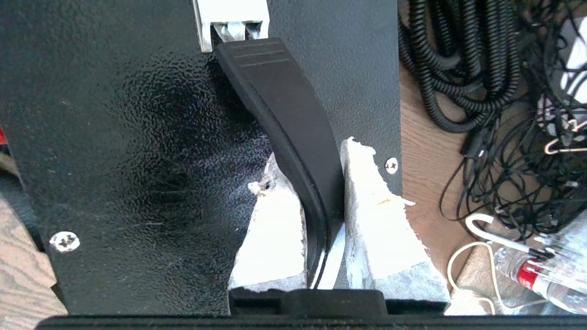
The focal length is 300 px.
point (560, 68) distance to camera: 56.9 centimetres
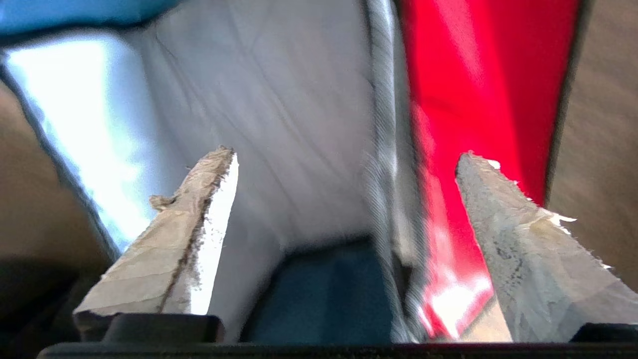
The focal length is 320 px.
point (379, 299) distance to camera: 29.1 centimetres
